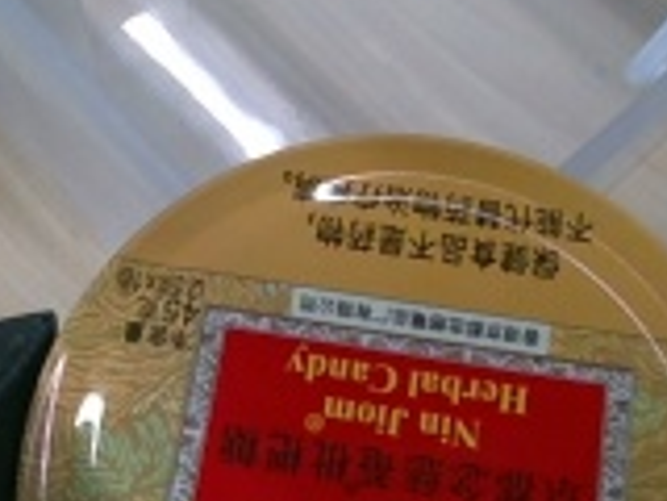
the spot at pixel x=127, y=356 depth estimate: 8 centimeters
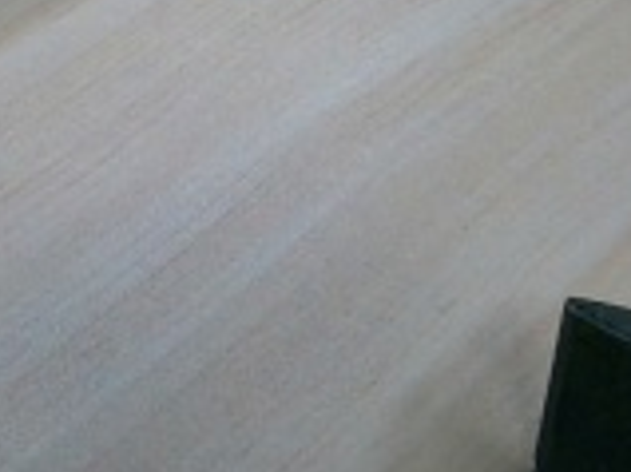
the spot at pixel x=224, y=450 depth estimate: 12 centimeters
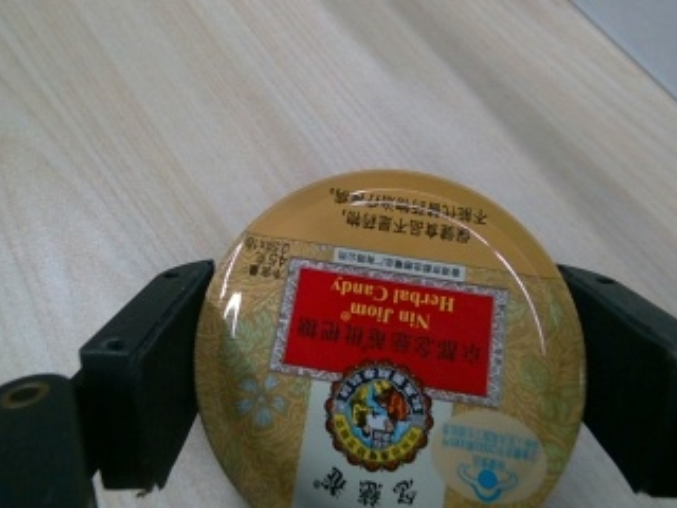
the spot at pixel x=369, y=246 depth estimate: 8 centimeters
